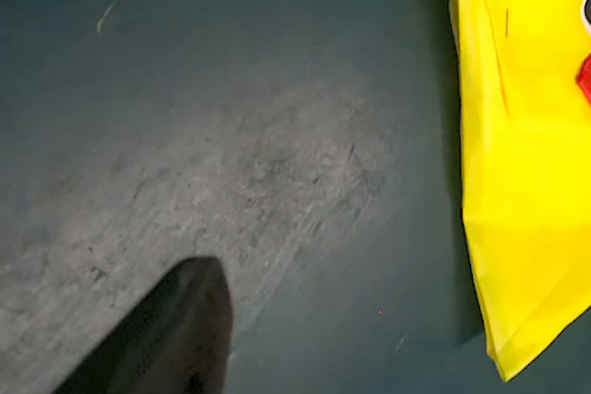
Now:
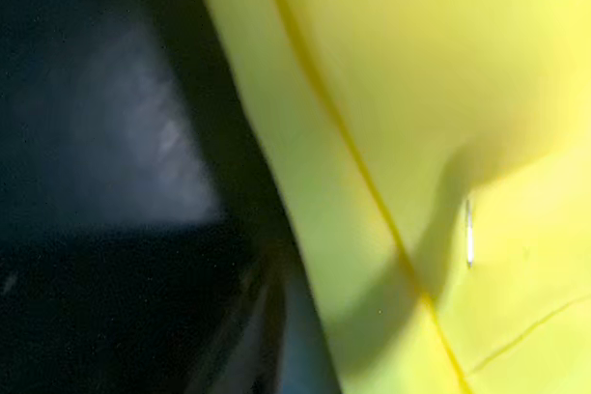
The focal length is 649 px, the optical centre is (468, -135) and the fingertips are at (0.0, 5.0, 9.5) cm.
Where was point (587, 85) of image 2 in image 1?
out of view
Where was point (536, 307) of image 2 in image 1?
[534, 72]
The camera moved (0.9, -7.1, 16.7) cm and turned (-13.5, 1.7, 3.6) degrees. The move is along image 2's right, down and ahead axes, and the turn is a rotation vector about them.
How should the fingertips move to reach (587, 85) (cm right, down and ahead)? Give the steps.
Match in image 1: out of view, so can't triangulate
Depth by eye ≈ 11.5 cm
Right of the camera ≈ 2.1 cm
Down from the camera ≈ 3.6 cm
From the fingertips = (right, down, depth) - fingertips = (2.1, 3.6, 11.5) - (0.0, 5.0, 9.5) = (2.1, -1.4, 2.0) cm
Between the fingers? no
